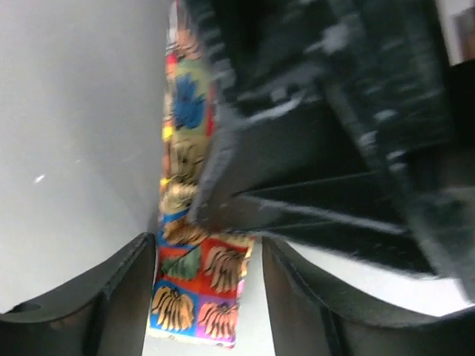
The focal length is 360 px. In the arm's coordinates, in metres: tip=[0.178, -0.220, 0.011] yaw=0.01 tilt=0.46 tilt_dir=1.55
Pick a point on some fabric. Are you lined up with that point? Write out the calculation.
Fabric: pixel (202, 267)
Spot straight below the gripper: (208, 234)
Error right in the picture ≈ -0.002 m
Error up in the picture ≈ -0.005 m
Picture right, in the arm's axes = (cos(yaw), sin(yaw)) = (cos(0.01), sin(0.01)) = (1.000, 0.010)
Picture up, in the arm's axes = (-sin(yaw), cos(yaw)) = (-0.010, 1.000)
Move = error right * picture right + error up * picture up = -0.002 * (1.000, 0.010) + (-0.005) * (-0.010, 1.000) = (-0.002, -0.005) m
Target = tip + move = (0.178, -0.220) + (-0.002, -0.005) = (0.176, -0.225) m
Length of the move = sqrt((-0.002)^2 + (-0.005)^2) = 0.005 m
Lined up (within 0.02 m)? 0.005 < 0.02, so yes
